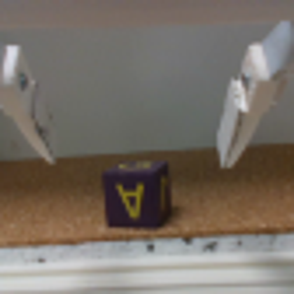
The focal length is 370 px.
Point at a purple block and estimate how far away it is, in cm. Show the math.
Position in the image: (138, 194)
Edges: (136, 162), (136, 225)
Span in the image = 225 - 162 = 63 px
Physical span ≈ 3.8 cm
Depth = focal length × physical span / span in the image = 370 × 3.8 / 63 = 22.3 cm
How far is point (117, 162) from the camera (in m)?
0.451
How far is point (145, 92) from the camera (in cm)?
50.4
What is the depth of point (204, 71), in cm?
49.6
